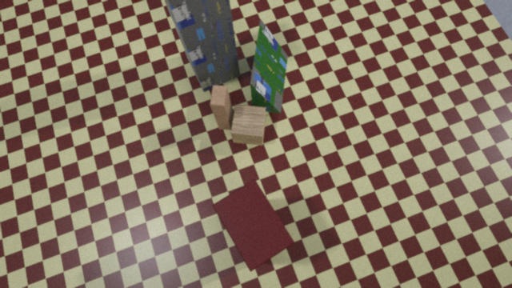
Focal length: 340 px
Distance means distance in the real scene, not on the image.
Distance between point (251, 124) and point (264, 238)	0.15 metres
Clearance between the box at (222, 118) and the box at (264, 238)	0.08 metres
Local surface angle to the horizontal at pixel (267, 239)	0°
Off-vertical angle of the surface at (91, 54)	90°
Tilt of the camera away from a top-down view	17°
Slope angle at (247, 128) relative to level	0°
